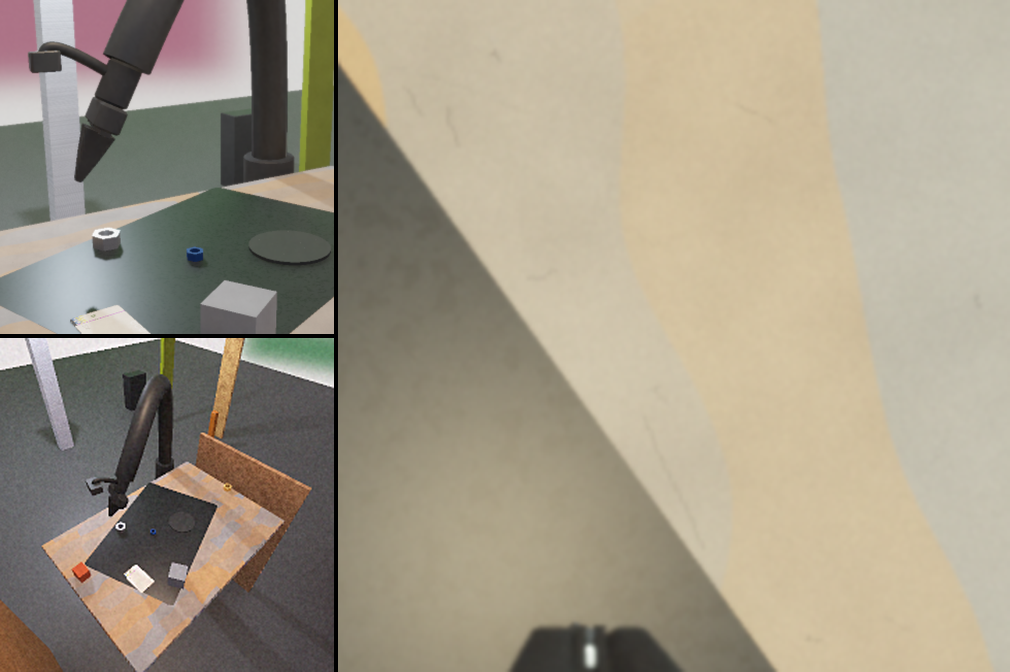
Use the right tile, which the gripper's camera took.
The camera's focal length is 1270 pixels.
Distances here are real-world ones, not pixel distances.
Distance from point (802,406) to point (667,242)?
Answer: About 4 cm, straight-line.
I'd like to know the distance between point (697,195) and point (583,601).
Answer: I'd say 7 cm.
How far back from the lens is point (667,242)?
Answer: 22 cm.
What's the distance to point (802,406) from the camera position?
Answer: That's 22 cm.
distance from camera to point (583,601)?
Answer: Roughly 22 cm from the viewpoint.
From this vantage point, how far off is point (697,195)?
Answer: Somewhere near 22 cm.
